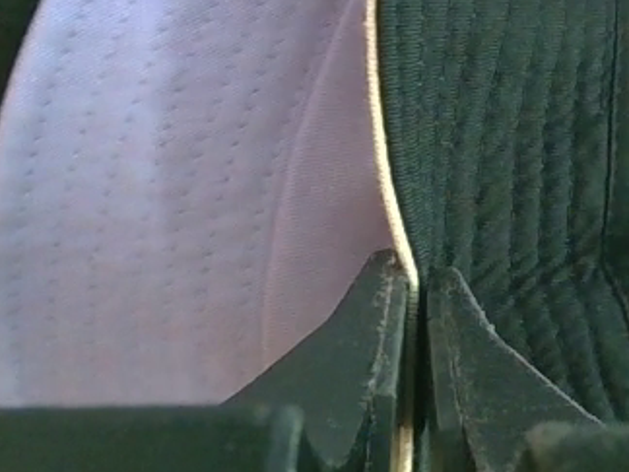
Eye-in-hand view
Say how far the surface at (297,453) is from the surface at (224,191). Answer in mm. 119 millimeters
Say how far the surface at (70,142) is from the surface at (127,115). Answer in mm. 11 millimeters
Say how far the surface at (414,296) is from the surface at (377,445). Answer in mm. 52 millimeters
Out of the surface at (377,445) and the surface at (455,350), which is closer in? The surface at (377,445)
Can you tell me whether the surface at (127,115) or the surface at (297,453) is closer to the camera? The surface at (297,453)
How far away from the viewer does the surface at (414,296) sit, in mm? 129 millimeters
Can you tell if the surface at (224,191) is more than 300 millimeters away from the camera? True or false? False
